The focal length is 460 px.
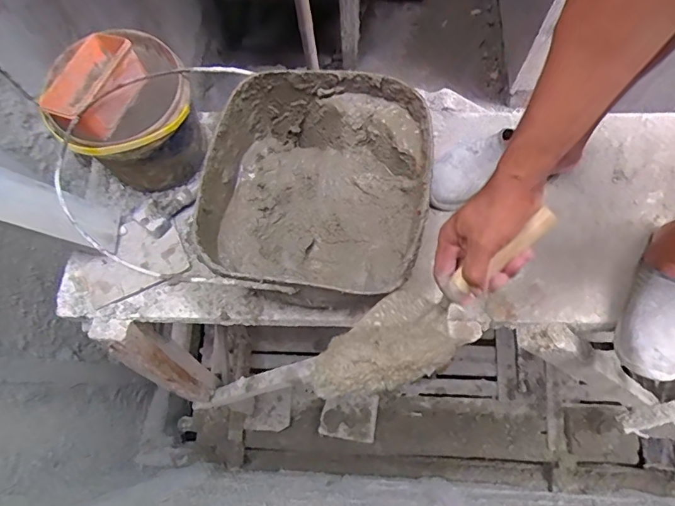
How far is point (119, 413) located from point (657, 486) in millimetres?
2209

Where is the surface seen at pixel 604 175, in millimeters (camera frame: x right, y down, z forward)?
(470, -136, 803)

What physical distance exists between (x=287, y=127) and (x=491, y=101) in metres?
2.12

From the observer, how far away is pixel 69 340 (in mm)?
1477

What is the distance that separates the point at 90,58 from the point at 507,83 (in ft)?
7.56

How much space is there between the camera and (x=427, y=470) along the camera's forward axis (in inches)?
76.47

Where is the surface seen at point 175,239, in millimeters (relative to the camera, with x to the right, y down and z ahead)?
(-270, -23, 762)

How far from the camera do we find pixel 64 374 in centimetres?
145.0

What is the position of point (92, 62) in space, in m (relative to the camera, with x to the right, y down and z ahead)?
(-0.374, -0.290, 0.695)

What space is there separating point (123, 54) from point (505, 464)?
6.900 feet

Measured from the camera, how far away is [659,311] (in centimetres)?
64.9

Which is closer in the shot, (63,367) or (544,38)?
(63,367)

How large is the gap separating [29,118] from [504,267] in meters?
1.32

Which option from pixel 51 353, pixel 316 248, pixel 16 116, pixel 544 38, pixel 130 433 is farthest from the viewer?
pixel 544 38

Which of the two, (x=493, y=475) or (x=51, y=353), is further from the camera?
(x=493, y=475)

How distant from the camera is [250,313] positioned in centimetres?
72.9

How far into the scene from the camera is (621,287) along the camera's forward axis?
728mm

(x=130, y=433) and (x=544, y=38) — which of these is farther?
(x=544, y=38)

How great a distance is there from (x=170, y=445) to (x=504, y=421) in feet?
4.79

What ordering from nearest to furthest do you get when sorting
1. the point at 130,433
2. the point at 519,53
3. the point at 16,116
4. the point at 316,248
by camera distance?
the point at 316,248, the point at 16,116, the point at 130,433, the point at 519,53

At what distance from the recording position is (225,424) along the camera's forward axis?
1.91 meters

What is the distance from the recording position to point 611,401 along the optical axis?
6.186 ft

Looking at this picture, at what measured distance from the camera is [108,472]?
5.475 feet
